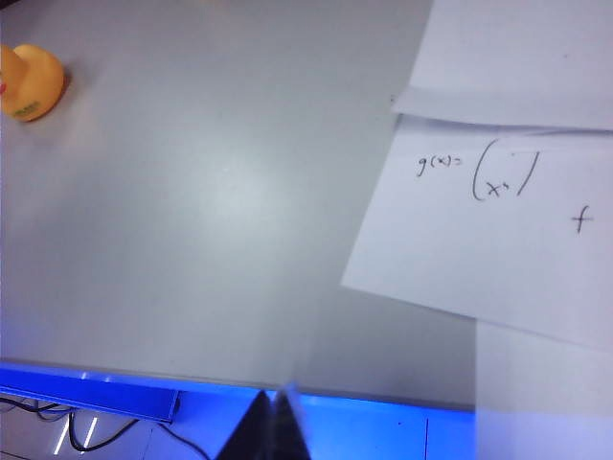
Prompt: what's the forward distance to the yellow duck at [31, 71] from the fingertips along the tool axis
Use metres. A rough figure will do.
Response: 0.20 metres.

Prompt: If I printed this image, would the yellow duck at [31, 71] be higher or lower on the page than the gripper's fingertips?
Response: Higher.

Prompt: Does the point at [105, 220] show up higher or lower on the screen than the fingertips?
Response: Higher.

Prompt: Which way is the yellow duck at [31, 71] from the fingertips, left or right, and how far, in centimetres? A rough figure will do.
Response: 16 centimetres left.

